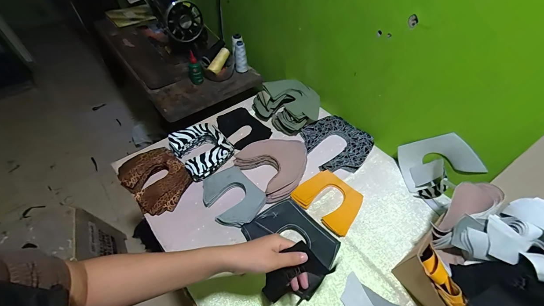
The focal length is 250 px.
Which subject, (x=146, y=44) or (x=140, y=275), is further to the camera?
(x=146, y=44)

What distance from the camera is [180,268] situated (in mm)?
349

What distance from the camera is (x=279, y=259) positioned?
364 millimetres

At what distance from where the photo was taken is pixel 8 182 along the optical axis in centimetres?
147.9

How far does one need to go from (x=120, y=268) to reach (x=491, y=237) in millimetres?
574

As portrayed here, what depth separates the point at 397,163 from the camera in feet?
2.227

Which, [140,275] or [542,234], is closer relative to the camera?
[140,275]

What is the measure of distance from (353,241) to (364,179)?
6.84 inches

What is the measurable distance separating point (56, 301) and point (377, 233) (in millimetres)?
552

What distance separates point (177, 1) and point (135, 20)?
49.7cm

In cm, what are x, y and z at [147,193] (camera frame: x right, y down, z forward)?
(-29.7, 9.8, 60.6)

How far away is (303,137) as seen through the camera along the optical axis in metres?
0.735

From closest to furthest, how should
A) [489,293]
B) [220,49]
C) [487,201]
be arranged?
[489,293]
[487,201]
[220,49]

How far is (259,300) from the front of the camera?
1.591 ft

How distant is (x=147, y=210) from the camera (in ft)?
1.921

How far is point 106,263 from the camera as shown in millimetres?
336

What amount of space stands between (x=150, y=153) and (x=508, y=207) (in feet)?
2.582

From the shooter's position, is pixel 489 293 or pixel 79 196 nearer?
pixel 489 293

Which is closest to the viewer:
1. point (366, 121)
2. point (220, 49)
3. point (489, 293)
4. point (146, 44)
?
point (489, 293)

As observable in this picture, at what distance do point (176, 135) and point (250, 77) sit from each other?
40.4cm

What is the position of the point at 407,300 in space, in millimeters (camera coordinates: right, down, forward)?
(262, 285, 483)

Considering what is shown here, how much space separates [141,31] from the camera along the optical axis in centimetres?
110.9

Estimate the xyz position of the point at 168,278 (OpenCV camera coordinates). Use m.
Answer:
(-0.141, 0.170, 0.344)
